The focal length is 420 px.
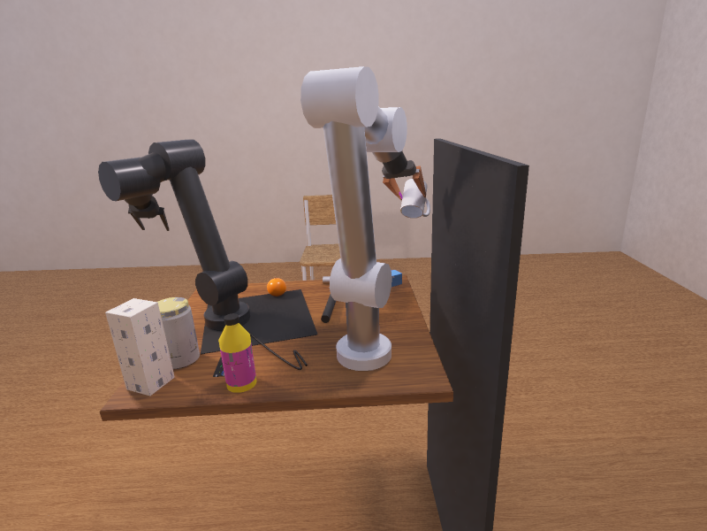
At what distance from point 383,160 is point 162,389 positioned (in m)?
0.739

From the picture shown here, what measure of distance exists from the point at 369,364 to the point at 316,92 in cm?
57.8

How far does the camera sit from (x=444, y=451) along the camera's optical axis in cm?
143.4

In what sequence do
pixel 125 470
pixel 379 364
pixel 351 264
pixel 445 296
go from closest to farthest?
pixel 351 264
pixel 379 364
pixel 445 296
pixel 125 470

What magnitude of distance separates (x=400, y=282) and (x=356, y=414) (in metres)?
1.017

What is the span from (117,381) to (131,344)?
76.76 inches

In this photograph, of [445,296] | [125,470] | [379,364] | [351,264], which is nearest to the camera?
[351,264]

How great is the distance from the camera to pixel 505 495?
5.499 feet

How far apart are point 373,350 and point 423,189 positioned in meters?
0.472

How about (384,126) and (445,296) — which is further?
(445,296)

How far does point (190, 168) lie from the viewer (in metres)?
1.117

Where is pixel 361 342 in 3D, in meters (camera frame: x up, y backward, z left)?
(-0.177, -0.972, -0.017)

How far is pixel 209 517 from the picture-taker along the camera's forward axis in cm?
164.0

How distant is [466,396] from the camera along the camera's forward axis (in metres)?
1.126

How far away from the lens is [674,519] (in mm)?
1548

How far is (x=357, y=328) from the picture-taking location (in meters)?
0.961

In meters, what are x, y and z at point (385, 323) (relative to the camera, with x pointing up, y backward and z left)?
(-0.161, -1.179, -0.090)

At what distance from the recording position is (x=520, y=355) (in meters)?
2.589

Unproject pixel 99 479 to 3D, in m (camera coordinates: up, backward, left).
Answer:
(-0.926, -1.837, 1.102)

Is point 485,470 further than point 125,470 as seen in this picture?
No

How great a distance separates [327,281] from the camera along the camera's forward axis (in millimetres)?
1445

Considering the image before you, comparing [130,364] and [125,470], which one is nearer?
[130,364]

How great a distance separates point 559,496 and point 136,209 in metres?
1.826
